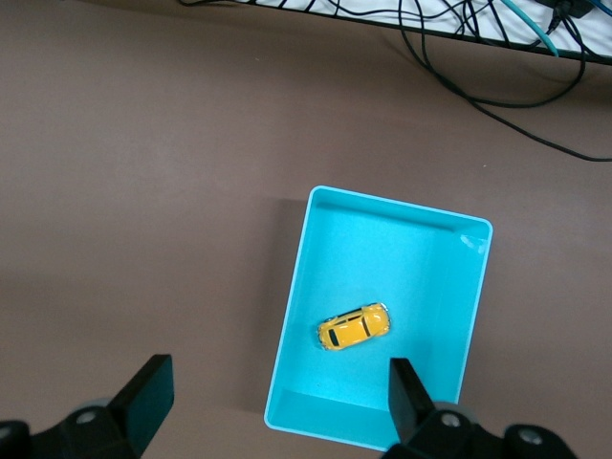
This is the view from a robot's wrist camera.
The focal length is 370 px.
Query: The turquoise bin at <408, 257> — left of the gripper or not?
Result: No.
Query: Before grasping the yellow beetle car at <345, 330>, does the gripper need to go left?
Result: No.
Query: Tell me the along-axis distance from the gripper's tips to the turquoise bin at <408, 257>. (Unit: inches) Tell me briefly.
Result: 15.7 in from the fingertips.
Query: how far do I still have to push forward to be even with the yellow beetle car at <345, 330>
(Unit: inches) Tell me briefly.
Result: It's 14.2 in.
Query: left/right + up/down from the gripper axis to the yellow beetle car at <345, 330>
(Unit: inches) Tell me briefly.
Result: Go 2.7 in to the right and 5.0 in down.
